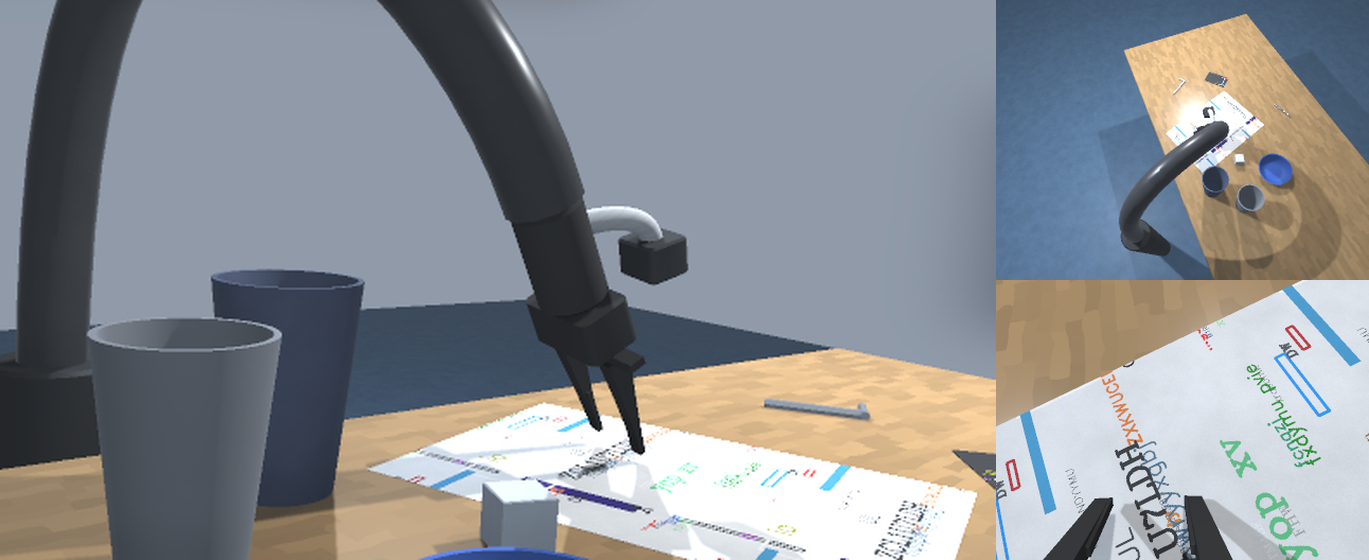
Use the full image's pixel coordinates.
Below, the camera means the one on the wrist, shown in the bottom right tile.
Point (1336, 282) and point (1169, 458): which is further from the camera? Answer: Point (1336, 282).
Point (1045, 309) and point (1354, 384): which is further from the camera? Answer: Point (1045, 309).
Using depth, how far is point (1169, 458) from point (1354, 384)? Give it in mm. Answer: Approx. 101 mm.
Depth to point (1053, 378), please. Give it in mm. Answer: Approx. 138 mm.
Would you say point (1280, 414) sits under 50 mm away from the camera? Answer: No.
Tell me how far it is between point (1280, 414) and point (1045, 309). Give it in mm. Answer: Approx. 168 mm.
In this image, is point (1305, 356) over 330 mm away from the camera? Answer: No.
